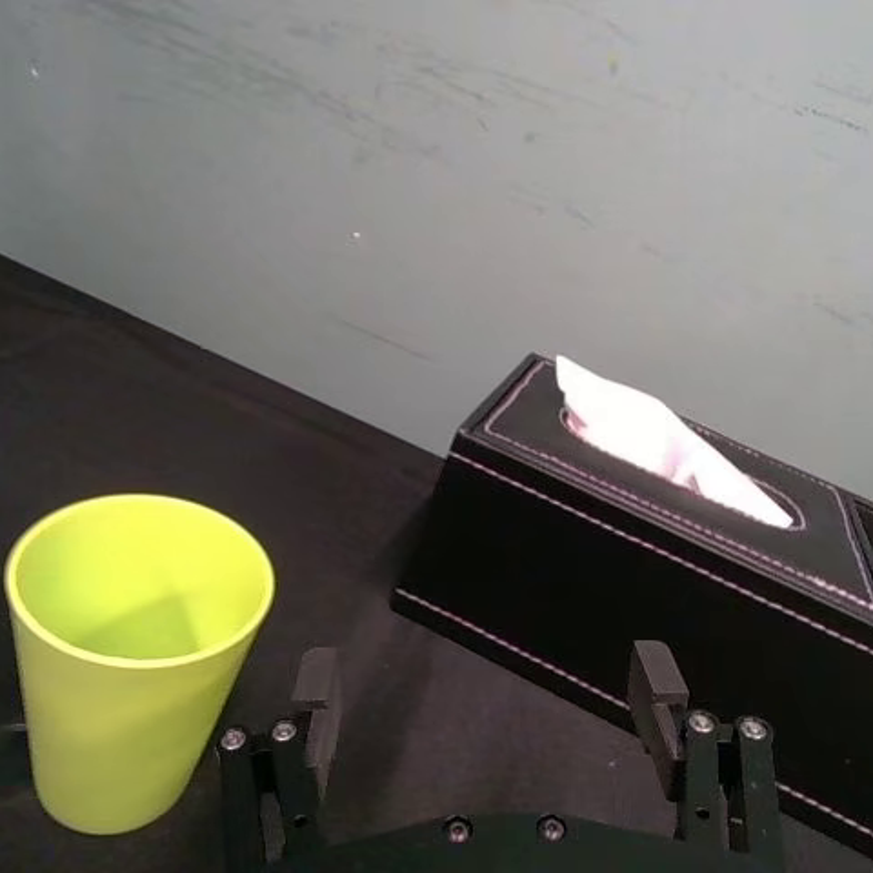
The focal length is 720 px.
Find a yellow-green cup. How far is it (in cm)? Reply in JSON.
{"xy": [139, 592], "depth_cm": 21.7}
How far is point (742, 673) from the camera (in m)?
0.273
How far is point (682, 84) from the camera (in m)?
0.556
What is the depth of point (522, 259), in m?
0.647
